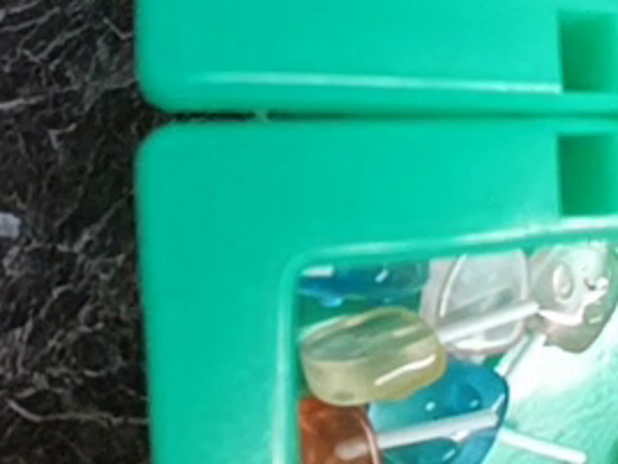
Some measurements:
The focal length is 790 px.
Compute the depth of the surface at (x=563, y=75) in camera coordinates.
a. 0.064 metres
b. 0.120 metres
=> a
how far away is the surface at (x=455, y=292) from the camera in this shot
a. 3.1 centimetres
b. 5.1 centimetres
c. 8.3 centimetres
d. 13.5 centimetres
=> d
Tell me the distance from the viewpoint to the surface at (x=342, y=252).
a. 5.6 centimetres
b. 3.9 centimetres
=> a
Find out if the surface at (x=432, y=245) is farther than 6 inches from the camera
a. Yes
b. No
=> b
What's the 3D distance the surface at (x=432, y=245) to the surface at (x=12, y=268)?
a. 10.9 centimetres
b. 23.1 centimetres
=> a
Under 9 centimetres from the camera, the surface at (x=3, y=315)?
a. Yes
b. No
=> b
